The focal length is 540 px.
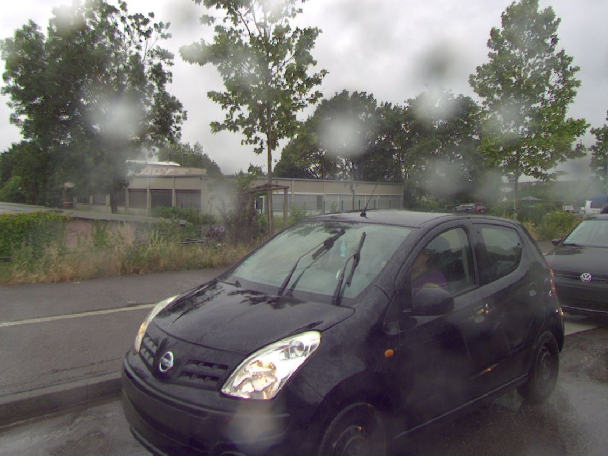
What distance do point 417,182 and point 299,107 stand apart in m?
65.5

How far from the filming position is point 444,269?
4688mm

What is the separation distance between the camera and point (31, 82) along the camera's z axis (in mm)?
27737

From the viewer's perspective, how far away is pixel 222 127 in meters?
11.8

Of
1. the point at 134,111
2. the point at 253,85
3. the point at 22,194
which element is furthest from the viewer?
the point at 22,194

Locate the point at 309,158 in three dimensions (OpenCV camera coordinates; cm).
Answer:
(72, -961, 7663)

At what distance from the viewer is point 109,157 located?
33.7 m

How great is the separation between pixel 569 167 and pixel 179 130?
27117 millimetres

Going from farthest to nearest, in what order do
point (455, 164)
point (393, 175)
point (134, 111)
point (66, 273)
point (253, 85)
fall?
point (393, 175) → point (455, 164) → point (134, 111) → point (253, 85) → point (66, 273)

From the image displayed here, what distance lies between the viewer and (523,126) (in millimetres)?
21439

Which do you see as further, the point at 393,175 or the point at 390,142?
the point at 393,175

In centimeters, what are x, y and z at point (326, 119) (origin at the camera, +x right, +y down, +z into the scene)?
(297, -1430, 7290)

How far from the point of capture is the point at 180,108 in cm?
3737

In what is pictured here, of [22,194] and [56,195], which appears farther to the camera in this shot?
[56,195]

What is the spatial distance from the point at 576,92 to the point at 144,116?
25431 millimetres

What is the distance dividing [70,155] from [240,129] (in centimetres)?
2245

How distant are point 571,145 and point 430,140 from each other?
43.7 m

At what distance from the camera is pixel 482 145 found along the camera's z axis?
20259 mm

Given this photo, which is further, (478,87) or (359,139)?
(359,139)

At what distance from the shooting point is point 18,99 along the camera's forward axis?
29821 millimetres

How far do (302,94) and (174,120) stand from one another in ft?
82.4

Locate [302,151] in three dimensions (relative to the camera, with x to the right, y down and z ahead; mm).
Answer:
(-223, -10617, 76969)

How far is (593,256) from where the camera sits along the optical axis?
23.9 feet
